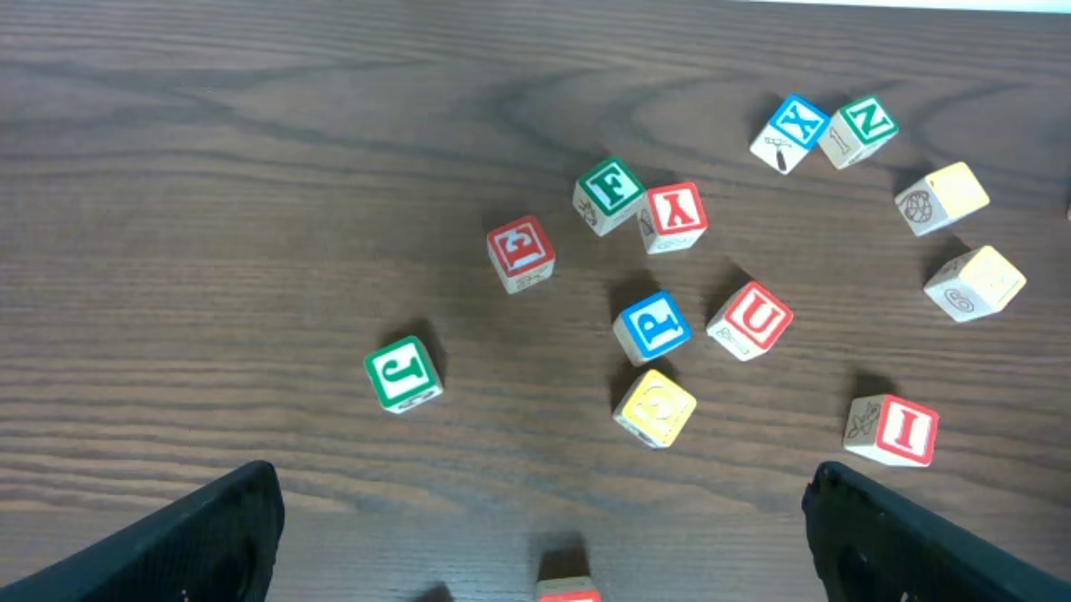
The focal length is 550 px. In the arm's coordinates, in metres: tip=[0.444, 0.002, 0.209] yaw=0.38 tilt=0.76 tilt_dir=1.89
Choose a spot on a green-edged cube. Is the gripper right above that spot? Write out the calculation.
Green-edged cube: at (407, 383)
Spot straight below the gripper: (514, 478)
Error right in the picture ≈ -0.057 m
Error up in the picture ≈ 0.048 m
Picture right, in the arm's axes = (cos(yaw), sin(yaw)) = (cos(0.38), sin(0.38)) = (0.929, 0.371)
Picture up, in the arm's axes = (-sin(yaw), cos(yaw)) = (-0.371, 0.929)
Move = error right · picture right + error up · picture up = -0.057 · (0.929, 0.371) + 0.048 · (-0.371, 0.929) = (-0.071, 0.023) m
New position = tip + move = (0.444, 0.002) + (-0.071, 0.023) = (0.373, 0.025) m
Distance to move = √((-0.071)² + 0.023²) = 0.075 m
Lined up (within 0.02 m)? 0.075 ≥ 0.02, so no
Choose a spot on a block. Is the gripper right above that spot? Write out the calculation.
Block: at (891, 433)
Spot straight below the gripper: (514, 478)
Error right in the picture ≈ 0.197 m
Error up in the picture ≈ 0.025 m
Picture right, in the arm's axes = (cos(yaw), sin(yaw)) = (cos(0.38), sin(0.38)) = (0.929, 0.371)
Picture up, in the arm's axes = (-sin(yaw), cos(yaw)) = (-0.371, 0.929)
Move = error right · picture right + error up · picture up = 0.197 · (0.929, 0.371) + 0.025 · (-0.371, 0.929) = (0.174, 0.096) m
New position = tip + move = (0.444, 0.002) + (0.174, 0.096) = (0.618, 0.098) m
Distance to move = √(0.174² + 0.096²) = 0.199 m
Lined up (within 0.02 m)? 0.199 ≥ 0.02, so no
